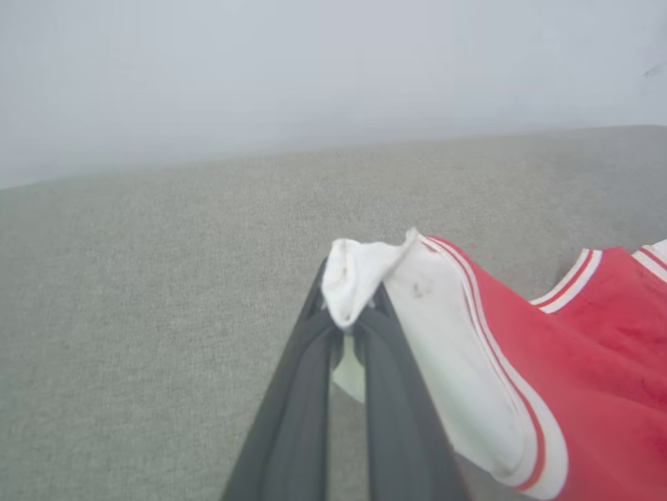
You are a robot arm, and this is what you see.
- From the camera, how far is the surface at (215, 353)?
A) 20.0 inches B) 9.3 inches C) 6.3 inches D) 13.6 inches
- B
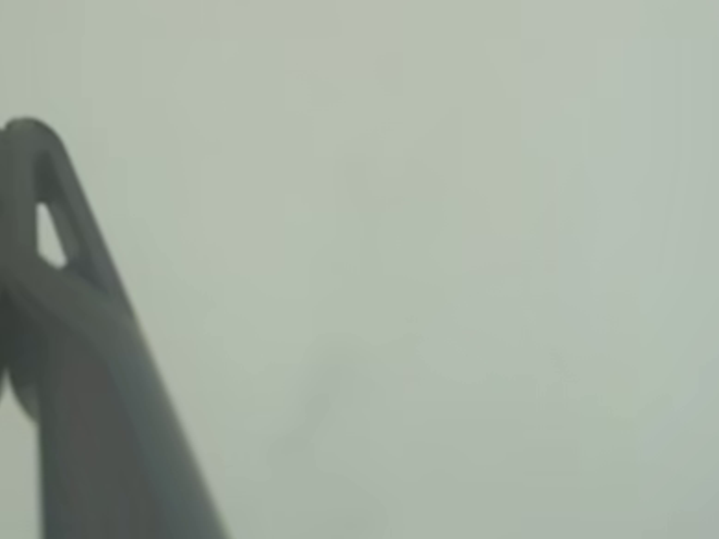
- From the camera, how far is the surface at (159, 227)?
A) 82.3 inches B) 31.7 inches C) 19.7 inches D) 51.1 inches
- B
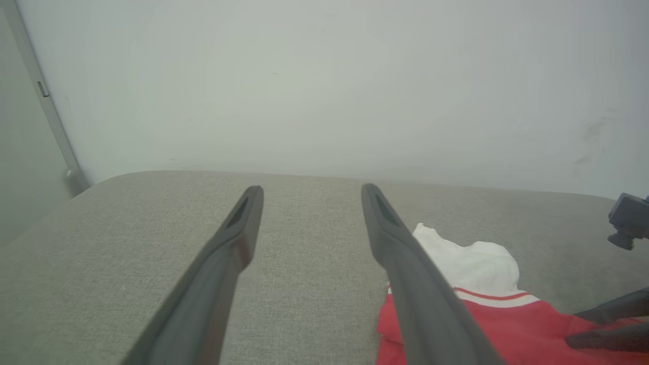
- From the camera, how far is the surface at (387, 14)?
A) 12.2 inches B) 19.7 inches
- B
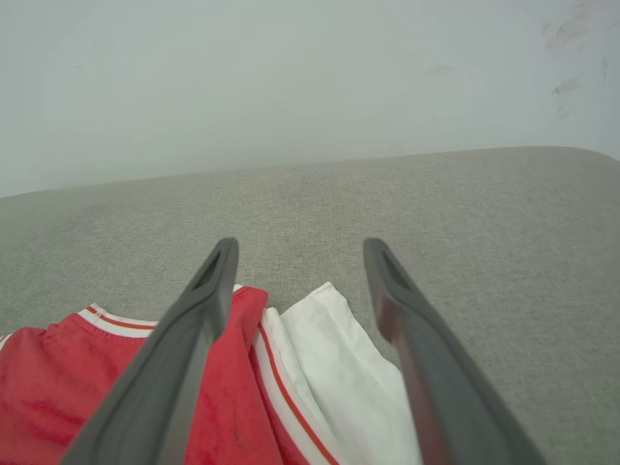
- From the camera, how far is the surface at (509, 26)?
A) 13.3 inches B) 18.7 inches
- B
